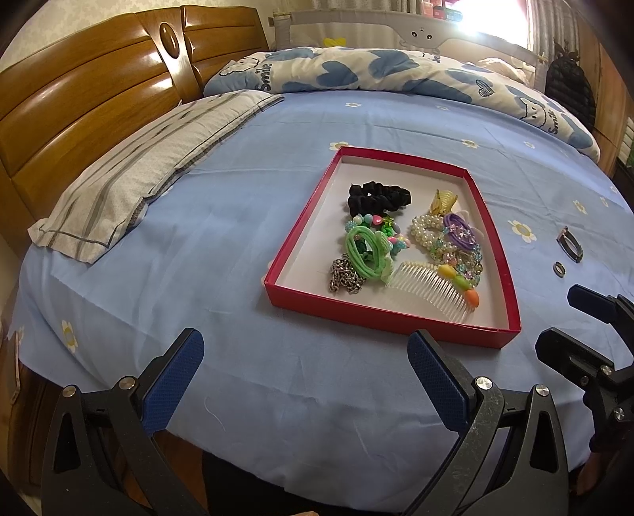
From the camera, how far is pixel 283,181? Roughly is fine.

344 mm

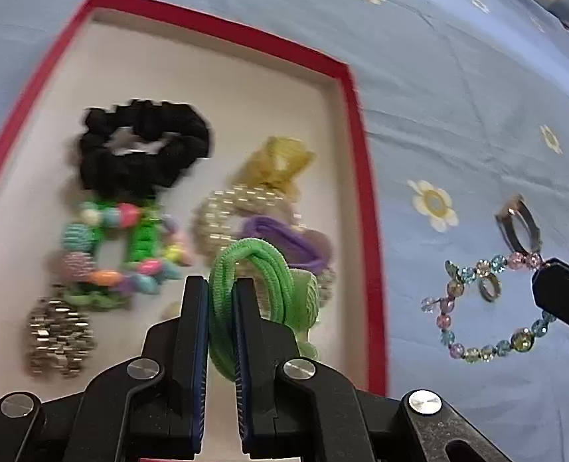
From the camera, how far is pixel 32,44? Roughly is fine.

225 mm

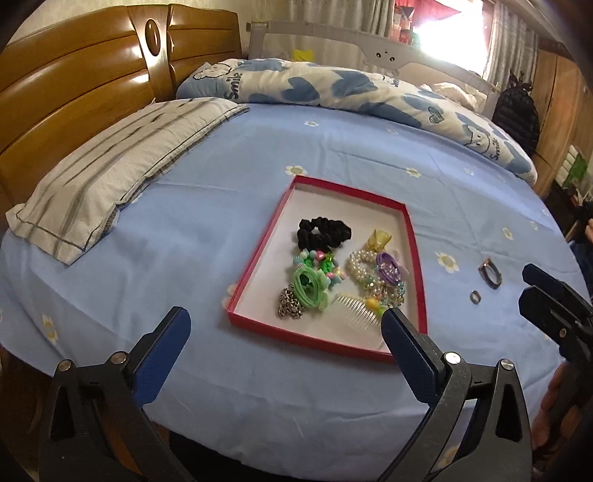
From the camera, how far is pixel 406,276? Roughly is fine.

263 mm

